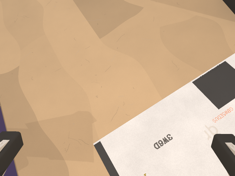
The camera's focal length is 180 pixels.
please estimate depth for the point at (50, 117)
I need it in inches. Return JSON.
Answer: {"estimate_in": 7.0}
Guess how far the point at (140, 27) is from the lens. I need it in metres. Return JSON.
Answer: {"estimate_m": 0.218}
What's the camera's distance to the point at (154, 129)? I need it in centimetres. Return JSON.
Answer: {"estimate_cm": 16.1}
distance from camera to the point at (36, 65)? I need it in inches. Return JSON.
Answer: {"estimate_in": 8.3}
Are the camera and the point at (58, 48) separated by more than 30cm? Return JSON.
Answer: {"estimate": false}
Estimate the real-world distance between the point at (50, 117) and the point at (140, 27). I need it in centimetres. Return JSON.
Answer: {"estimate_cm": 14.3}
